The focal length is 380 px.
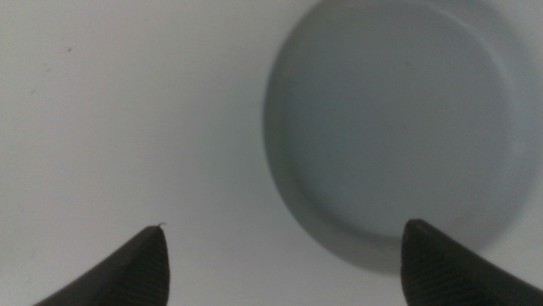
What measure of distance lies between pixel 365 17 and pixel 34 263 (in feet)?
0.856

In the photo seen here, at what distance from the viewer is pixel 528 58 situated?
0.271 m

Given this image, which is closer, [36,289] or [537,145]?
[36,289]

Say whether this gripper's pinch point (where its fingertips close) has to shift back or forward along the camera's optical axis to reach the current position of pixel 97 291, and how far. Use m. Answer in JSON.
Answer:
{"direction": "back", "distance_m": 0.039}

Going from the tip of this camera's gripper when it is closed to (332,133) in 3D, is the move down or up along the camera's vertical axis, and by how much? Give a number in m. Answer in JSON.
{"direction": "up", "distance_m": 0.045}

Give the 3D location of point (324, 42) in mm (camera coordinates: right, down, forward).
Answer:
(35, -72, 252)

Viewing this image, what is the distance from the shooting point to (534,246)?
276 mm

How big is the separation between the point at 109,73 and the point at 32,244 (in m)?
0.116

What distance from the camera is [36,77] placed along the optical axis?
0.237 metres

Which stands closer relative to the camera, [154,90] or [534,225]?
[154,90]

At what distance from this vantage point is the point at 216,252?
251mm

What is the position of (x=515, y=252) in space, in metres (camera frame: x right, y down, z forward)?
(0.173, 0.070, 0.274)

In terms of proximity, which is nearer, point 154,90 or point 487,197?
point 154,90

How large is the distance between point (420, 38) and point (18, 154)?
0.881 feet

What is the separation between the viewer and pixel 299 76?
25.2 cm

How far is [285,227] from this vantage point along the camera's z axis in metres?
0.256

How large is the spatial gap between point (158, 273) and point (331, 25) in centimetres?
19.5

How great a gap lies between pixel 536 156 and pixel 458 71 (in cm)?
8.5

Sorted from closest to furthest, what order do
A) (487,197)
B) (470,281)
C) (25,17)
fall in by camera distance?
1. (470,281)
2. (25,17)
3. (487,197)

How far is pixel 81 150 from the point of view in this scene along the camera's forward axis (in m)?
0.241

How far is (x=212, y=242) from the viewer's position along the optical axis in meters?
0.251

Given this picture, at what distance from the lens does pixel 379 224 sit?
262mm

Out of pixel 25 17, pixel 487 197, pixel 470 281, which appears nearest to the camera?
pixel 470 281

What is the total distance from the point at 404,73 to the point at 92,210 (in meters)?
0.221

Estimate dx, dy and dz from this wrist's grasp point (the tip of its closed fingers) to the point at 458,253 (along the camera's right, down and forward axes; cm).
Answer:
(4.1, -0.7, -2.6)

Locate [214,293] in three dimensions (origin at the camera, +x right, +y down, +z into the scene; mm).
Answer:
(-37, 92, 252)

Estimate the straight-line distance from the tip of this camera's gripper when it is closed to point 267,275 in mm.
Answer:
145
